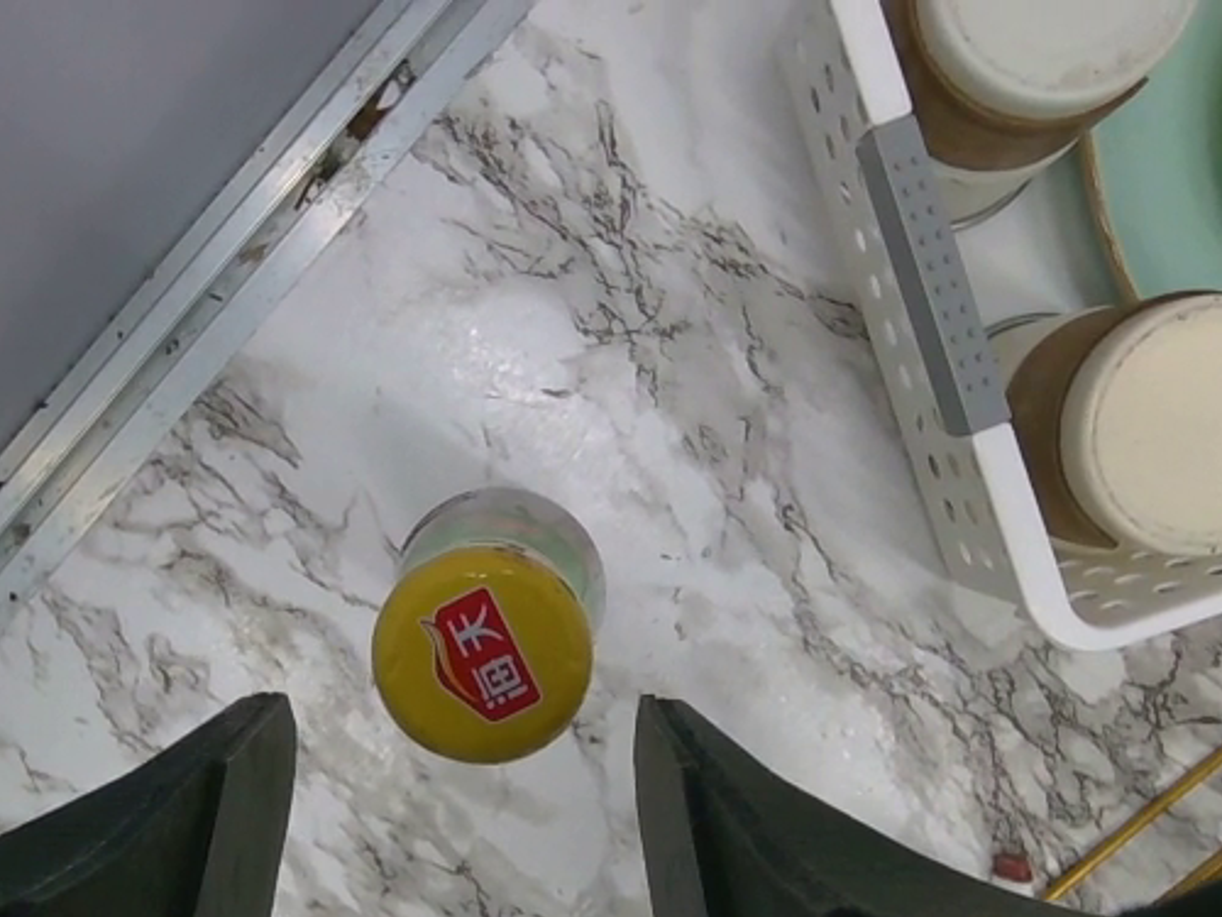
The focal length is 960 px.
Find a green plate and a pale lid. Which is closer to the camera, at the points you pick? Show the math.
Green plate: at (1169, 189), depth ≈ 29.5 cm
Pale lid: at (1169, 451), depth ≈ 23.6 cm
Compare the depths: 23.6 < 29.5
Closer: pale lid
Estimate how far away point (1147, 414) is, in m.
0.234
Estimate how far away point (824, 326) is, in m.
0.320
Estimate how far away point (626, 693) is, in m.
0.334
